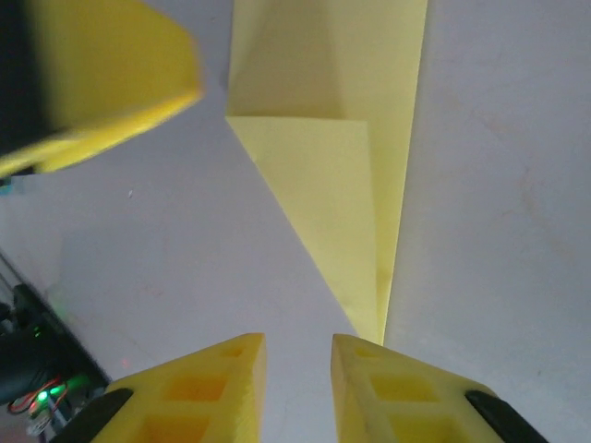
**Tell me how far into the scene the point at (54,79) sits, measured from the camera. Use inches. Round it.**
Approximately 3 in

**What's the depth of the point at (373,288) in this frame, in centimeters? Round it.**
Approximately 15 cm

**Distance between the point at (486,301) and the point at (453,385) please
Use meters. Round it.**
Approximately 0.07 m

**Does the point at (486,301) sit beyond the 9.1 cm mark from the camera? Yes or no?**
Yes

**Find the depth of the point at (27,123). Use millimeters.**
Approximately 72 mm

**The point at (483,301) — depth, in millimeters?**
Approximately 124 mm

